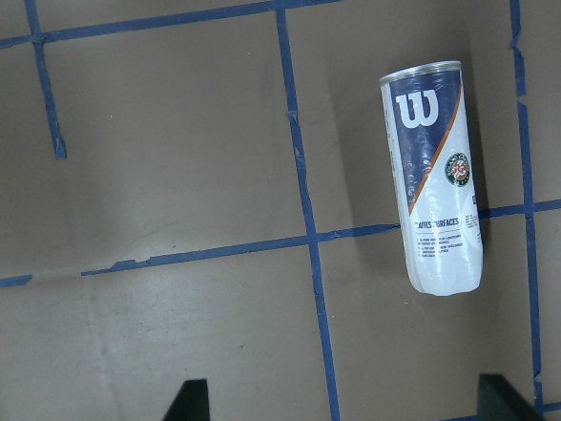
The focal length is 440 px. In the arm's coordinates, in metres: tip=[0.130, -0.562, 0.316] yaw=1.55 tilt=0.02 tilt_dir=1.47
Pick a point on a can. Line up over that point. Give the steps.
Can: pixel (423, 97)
Going straight down, the gripper lands at: (312, 253)
Error right in the image: about 0.099 m
Error up in the image: about 0.148 m
Image right, in the arm's axes = (cos(yaw), sin(yaw)) = (cos(1.55), sin(1.55)) = (0.021, 1.000)
Image up, in the arm's axes = (-sin(yaw), cos(yaw)) = (-1.000, 0.021)
Move = error right * image right + error up * image up = 0.099 * (0.021, 1.000) + 0.148 * (-1.000, 0.021) = (-0.146, 0.102) m
New position = tip + move = (0.130, -0.562) + (-0.146, 0.102) = (-0.016, -0.460) m
Length of the move = sqrt((-0.146)^2 + 0.102^2) = 0.178 m
Already lined up (within 0.02 m)? 0.178 >= 0.02, so no
